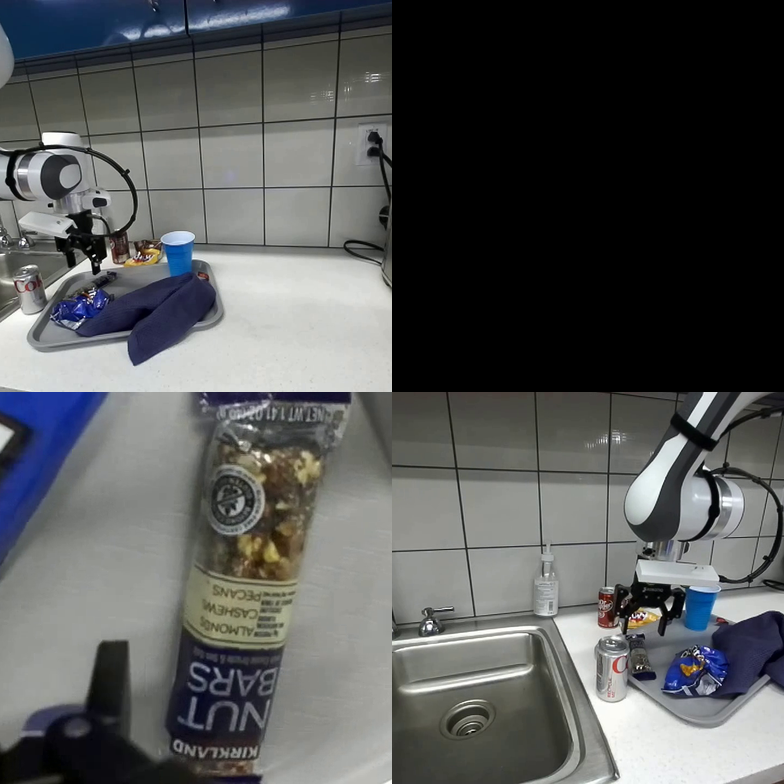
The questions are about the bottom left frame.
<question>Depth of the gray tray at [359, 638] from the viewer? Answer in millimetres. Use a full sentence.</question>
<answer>The camera sees the gray tray at [359, 638] at a depth of 243 mm.</answer>
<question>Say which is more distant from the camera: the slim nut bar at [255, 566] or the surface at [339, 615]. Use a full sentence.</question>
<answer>Of the slim nut bar at [255, 566] and the surface at [339, 615], the more distant from the viewpoint is the surface at [339, 615].</answer>
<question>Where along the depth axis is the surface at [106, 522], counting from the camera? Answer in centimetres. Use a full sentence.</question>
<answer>The distance between the lens and the surface at [106, 522] is 21.2 cm.</answer>
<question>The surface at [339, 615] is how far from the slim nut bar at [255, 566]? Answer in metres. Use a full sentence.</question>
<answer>The actual distance between the slim nut bar at [255, 566] and the surface at [339, 615] is close to 0.049 m.</answer>
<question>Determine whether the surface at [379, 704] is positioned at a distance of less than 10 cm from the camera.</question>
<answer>no</answer>
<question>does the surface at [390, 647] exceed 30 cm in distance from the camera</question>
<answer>no</answer>
